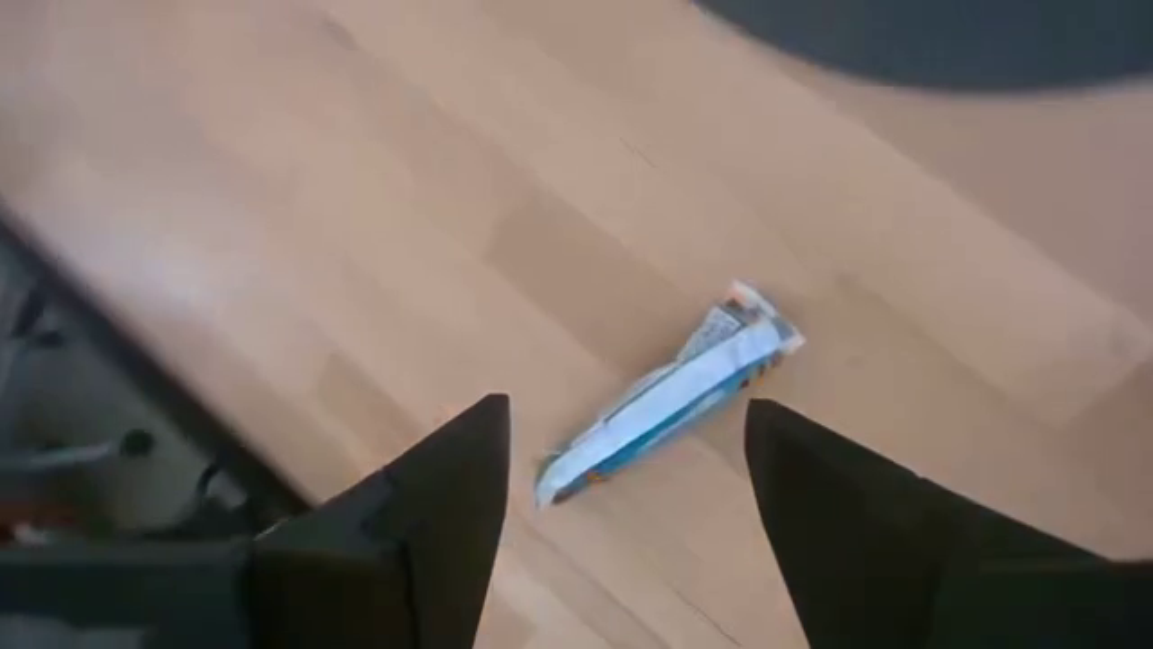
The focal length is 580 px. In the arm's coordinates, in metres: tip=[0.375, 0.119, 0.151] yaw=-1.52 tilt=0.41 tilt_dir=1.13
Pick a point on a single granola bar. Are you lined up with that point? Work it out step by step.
Single granola bar: pixel (667, 401)
Going straight down, the gripper lands at: (726, 308)
Offset right in the picture ≈ -0.021 m
Offset up in the picture ≈ -0.040 m
Picture right, in the arm's axes = (cos(yaw), sin(yaw)) = (cos(-1.52), sin(-1.52)) = (0.051, -0.999)
Picture up, in the arm's axes = (-sin(yaw), cos(yaw)) = (0.999, 0.051)
Move = offset right × picture right + offset up × picture up = -0.021 × (0.051, -0.999) + (-0.040) × (0.999, 0.051) = (-0.041, 0.019) m
Target = tip + move = (0.375, 0.119) + (-0.041, 0.019) = (0.334, 0.138) m
Length of the move = √((-0.041)² + 0.019²) = 0.045 m
Lined up (within 0.02 m)? 0.045 ≥ 0.02, so no
